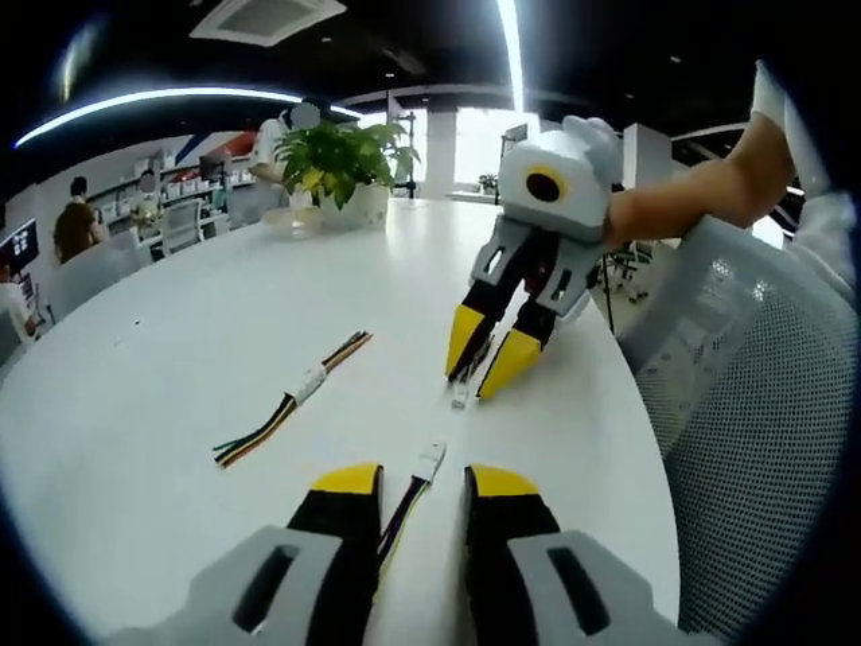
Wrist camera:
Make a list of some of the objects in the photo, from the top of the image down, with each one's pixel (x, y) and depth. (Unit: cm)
- computer monitor: [214, 166]; 257.4 cm
- green potted plant: [350, 171]; 58.6 cm
- green potted plant: [487, 183]; 357.9 cm

